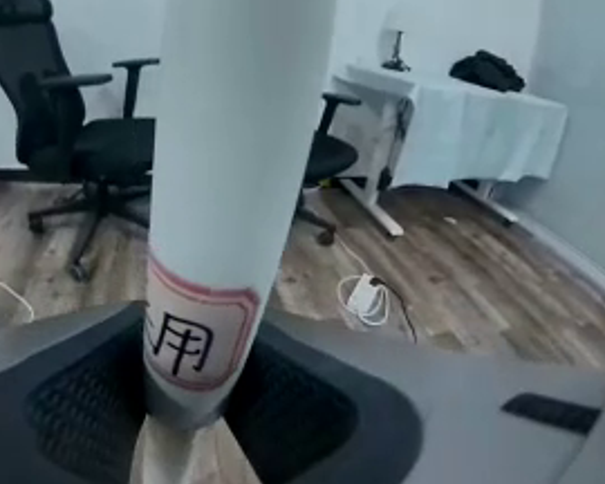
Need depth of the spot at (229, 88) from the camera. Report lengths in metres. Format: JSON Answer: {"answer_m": 0.04}
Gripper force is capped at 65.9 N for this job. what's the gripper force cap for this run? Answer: 65.9 N
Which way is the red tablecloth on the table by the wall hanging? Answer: The cloth on that table is pale white-blue, not red, and it hangs down over the front.
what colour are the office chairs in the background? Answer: Black
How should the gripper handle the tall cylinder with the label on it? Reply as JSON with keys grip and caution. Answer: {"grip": "close gently around the sides and keep it upright", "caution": "move slowly, it is tall and could tip"}
